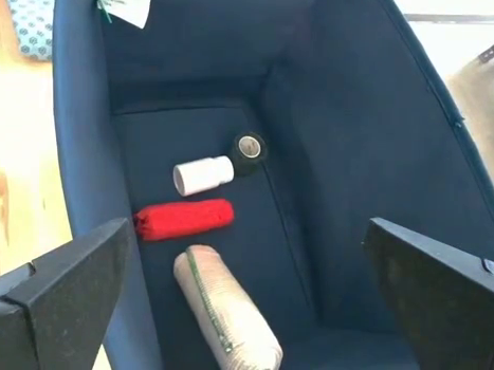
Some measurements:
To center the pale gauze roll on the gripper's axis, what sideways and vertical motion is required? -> 9 millimetres to the left; 171 millimetres down
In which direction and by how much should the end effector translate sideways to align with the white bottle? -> 36 millimetres to the left
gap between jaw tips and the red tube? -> ~313 millimetres
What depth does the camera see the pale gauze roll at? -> ~325 millimetres
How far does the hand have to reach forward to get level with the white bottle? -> ~320 millimetres
